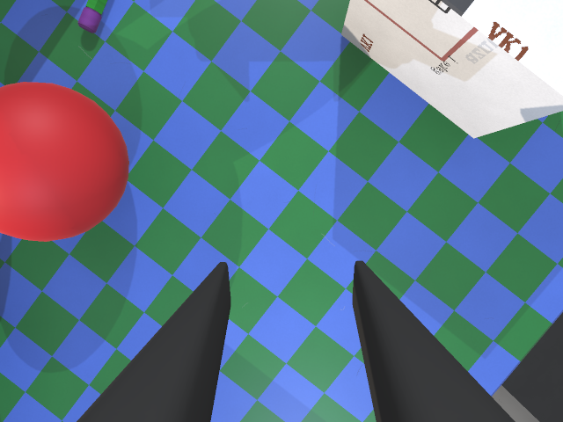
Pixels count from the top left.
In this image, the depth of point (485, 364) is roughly 0.21 m.
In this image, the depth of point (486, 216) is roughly 0.21 m.
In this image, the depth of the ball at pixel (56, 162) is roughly 0.15 m.
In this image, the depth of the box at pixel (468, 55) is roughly 0.14 m.
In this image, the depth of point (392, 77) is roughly 0.21 m.
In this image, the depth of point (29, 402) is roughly 0.22 m.
